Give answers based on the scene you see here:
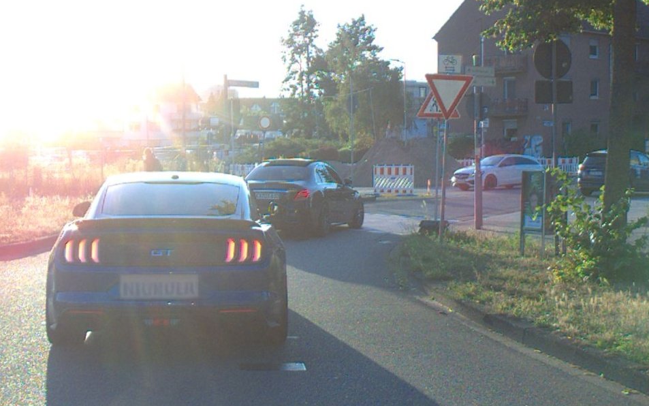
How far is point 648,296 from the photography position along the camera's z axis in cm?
1129

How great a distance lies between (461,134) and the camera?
77809 millimetres

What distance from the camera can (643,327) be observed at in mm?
9026

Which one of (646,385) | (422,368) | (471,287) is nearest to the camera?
(646,385)

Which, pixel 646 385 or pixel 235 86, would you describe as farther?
pixel 235 86

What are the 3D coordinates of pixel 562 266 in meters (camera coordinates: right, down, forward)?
(3.12, 0.80, 14.36)

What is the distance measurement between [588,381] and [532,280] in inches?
206

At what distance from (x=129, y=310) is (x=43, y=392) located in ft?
2.67

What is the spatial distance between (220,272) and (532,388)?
236 centimetres

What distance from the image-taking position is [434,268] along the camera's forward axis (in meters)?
14.1

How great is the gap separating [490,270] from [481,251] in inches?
108

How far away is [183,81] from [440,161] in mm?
27526

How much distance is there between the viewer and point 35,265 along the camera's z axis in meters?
16.2

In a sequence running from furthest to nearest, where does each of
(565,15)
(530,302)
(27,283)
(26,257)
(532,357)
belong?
1. (26,257)
2. (565,15)
3. (27,283)
4. (530,302)
5. (532,357)

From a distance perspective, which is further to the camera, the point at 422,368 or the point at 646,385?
the point at 422,368

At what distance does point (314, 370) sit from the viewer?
8281mm

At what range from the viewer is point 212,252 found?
8.11m

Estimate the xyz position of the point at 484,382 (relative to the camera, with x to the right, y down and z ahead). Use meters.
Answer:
(1.10, 1.17, 7.60)

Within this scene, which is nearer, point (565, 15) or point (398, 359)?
point (398, 359)

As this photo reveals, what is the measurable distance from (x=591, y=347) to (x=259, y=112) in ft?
128

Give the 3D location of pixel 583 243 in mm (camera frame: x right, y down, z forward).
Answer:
(3114, 462, 13158)

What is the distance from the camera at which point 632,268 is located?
12847mm

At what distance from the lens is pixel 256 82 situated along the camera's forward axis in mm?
30979
